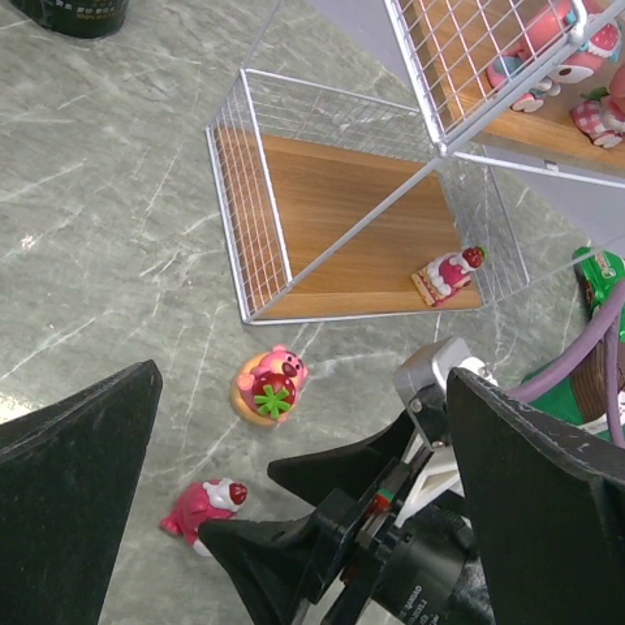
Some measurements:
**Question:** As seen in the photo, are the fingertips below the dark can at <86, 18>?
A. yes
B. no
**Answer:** A

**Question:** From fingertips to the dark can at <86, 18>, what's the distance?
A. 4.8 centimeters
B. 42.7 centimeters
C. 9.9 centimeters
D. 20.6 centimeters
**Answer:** B

